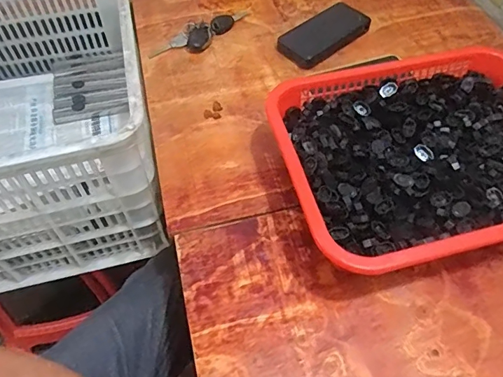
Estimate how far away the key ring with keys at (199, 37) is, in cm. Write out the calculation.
Endpoints: (149, 56), (249, 12)
Physical size ≈ 18.4 cm
Apparent size = √((249 - 149)² + (56 - 12)²) = 109 px
Focal length ≈ 440 px
Depth = focal length · physical size / apparent size = 440 · 18.4 / 109 = 74.3 cm
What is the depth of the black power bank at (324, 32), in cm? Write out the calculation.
Endpoints: (286, 58), (360, 11)
Physical size ≈ 14.3 cm
Apparent size = √((360 - 286)² + (58 - 11)²) = 88 px
Depth = focal length · physical size / apparent size = 440 · 14.3 / 88 = 71.5 cm
